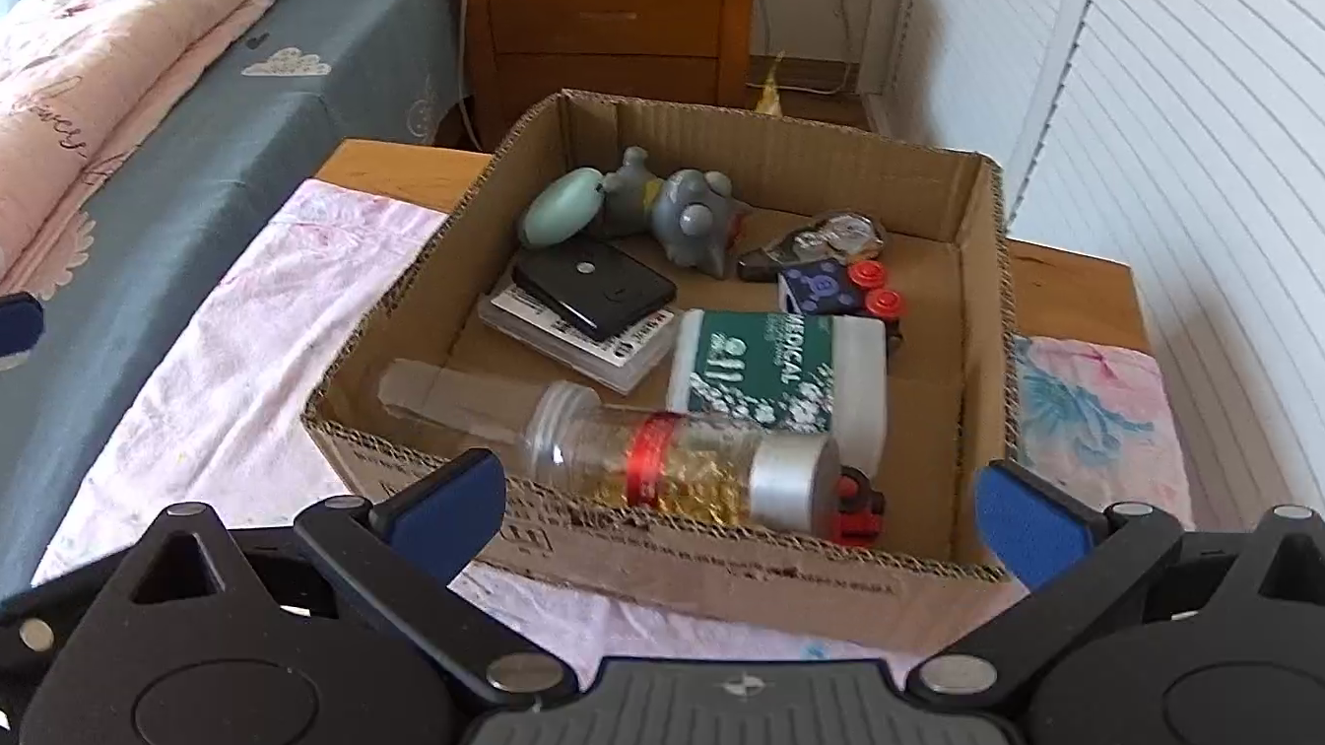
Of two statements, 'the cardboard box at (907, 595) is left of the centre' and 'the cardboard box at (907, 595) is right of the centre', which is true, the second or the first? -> the second
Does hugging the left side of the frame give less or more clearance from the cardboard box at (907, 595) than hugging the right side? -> more
